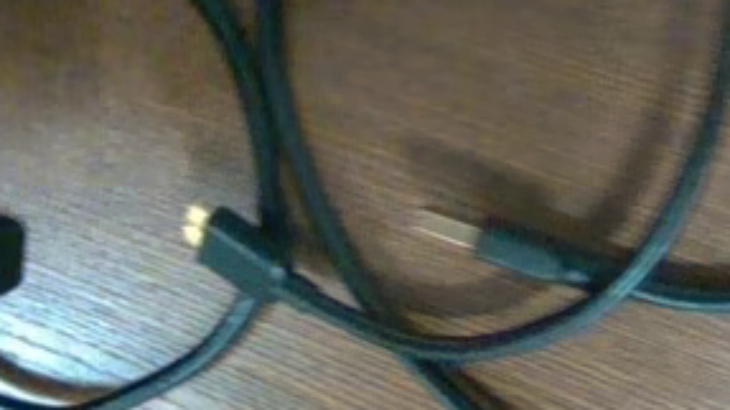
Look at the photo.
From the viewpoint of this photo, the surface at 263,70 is 20 centimeters away.
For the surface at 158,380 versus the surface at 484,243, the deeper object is the surface at 158,380.
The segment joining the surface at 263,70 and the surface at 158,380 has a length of 9 centimeters.
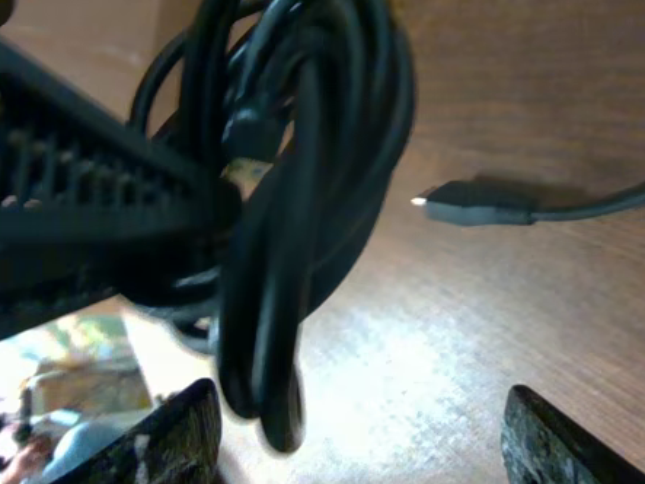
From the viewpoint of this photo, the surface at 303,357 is 30 centimeters away.
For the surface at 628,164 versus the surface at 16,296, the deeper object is the surface at 628,164.
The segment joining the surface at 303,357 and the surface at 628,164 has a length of 22 centimeters.
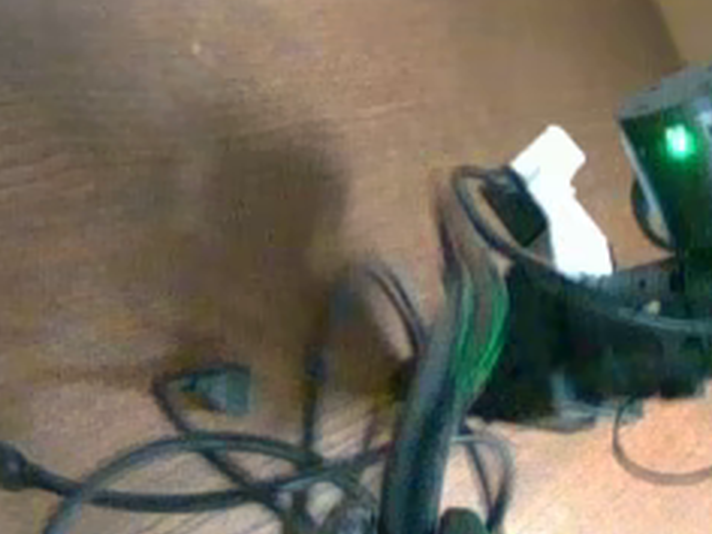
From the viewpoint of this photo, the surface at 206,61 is 48 centimeters away.
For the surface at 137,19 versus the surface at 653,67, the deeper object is the surface at 653,67.
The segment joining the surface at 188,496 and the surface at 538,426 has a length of 15 centimeters.
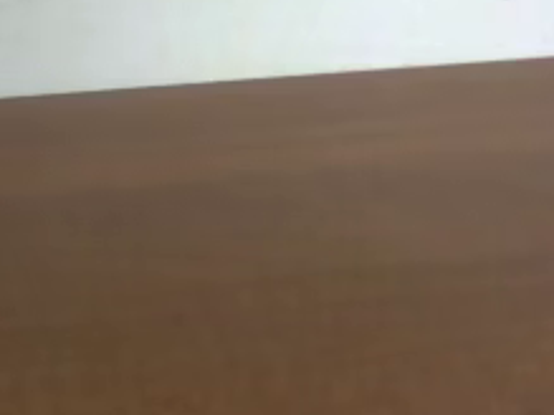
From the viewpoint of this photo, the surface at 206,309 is 40 centimeters away.
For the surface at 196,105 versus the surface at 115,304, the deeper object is the surface at 196,105.
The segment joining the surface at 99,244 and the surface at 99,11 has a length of 22 centimeters.
